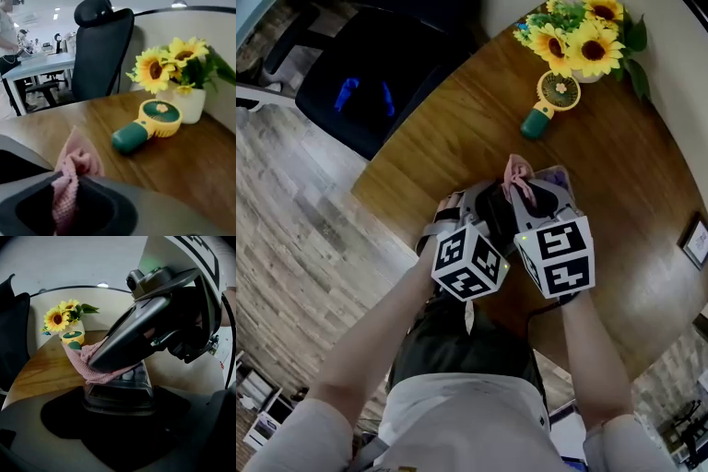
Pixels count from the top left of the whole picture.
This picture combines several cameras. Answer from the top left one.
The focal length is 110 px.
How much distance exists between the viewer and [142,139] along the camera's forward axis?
18.3cm

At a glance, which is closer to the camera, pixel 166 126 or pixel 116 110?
pixel 166 126

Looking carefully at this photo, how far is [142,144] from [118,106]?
125mm

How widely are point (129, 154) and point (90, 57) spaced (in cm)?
54.9

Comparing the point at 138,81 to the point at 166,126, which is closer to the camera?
the point at 166,126

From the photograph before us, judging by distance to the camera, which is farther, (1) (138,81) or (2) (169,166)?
(1) (138,81)

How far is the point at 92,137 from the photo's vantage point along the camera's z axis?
0.203 metres

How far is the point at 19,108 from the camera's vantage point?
82.9 centimetres

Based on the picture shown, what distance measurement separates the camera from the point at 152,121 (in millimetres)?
197

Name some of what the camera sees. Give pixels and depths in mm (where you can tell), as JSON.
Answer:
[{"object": "pink cloth", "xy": [68, 184], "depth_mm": 81}, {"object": "person", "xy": [3, 28]}]

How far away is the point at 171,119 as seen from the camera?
0.668 ft

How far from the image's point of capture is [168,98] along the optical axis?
254 millimetres

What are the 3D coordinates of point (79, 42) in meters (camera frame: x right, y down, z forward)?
(-0.212, -0.500, 0.625)

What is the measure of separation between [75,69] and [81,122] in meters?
0.622

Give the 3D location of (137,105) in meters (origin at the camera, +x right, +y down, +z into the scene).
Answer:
(0.050, -0.031, 0.308)

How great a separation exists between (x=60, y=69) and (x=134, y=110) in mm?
863

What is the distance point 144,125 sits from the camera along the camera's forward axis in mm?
193

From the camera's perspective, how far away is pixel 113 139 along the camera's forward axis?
181mm
